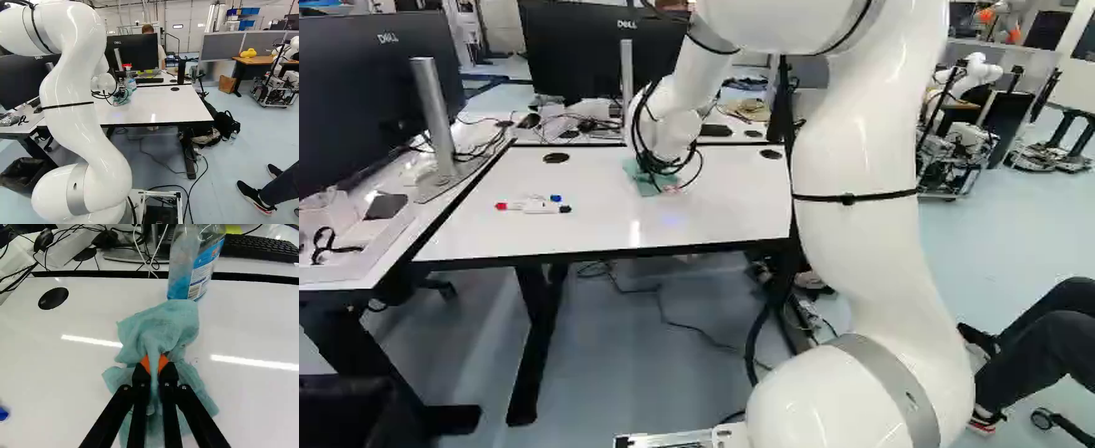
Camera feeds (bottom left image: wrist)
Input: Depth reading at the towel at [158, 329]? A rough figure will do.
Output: 0.16 m.
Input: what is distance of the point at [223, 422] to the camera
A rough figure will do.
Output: 0.17 m.
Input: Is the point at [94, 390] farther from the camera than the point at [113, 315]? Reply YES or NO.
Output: NO.
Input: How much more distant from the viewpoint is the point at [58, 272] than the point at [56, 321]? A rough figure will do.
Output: 0.10 m.
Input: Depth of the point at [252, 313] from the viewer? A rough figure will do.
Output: 0.25 m.
